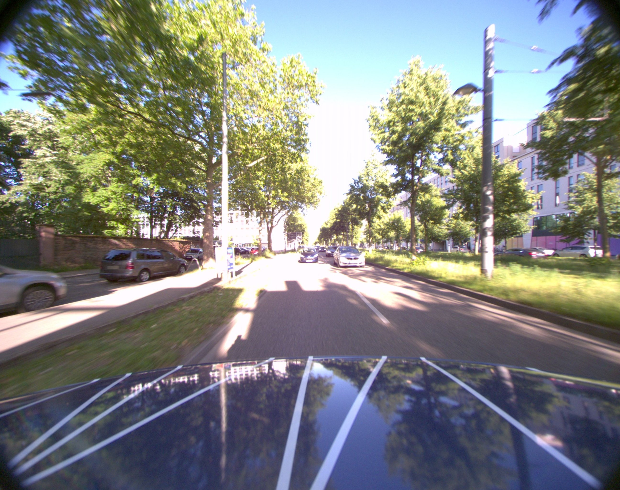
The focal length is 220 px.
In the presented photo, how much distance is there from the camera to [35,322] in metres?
4.44

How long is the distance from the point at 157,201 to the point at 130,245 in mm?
7637

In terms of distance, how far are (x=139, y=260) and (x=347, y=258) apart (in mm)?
12033

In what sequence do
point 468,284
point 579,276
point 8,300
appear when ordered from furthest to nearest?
1. point 579,276
2. point 468,284
3. point 8,300

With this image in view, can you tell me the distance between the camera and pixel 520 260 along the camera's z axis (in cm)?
1648

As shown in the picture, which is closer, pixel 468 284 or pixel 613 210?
pixel 468 284

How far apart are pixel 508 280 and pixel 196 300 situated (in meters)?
9.32

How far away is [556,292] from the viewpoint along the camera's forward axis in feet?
20.1

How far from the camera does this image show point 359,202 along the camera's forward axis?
2316cm

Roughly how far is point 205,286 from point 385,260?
43.5 ft

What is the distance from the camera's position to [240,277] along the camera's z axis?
10.1 meters

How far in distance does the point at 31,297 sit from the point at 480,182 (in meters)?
28.5

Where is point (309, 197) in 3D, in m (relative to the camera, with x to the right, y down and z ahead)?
(-0.20, -5.85, 25.28)

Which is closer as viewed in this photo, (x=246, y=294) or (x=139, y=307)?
(x=139, y=307)

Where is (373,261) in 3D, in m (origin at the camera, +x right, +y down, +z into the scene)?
(5.13, 1.18, 17.84)

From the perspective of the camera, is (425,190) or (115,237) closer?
(425,190)

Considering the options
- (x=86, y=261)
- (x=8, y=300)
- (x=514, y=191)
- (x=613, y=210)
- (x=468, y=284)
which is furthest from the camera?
(x=613, y=210)

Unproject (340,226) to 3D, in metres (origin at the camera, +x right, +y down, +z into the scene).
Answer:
(4.72, -3.28, 34.73)

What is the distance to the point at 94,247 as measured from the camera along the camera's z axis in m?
17.2

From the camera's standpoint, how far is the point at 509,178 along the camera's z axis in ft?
65.7

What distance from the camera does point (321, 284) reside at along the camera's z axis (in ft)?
30.9

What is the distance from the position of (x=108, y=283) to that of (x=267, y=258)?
15870 millimetres

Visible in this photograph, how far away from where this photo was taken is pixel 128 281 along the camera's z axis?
9.72 m
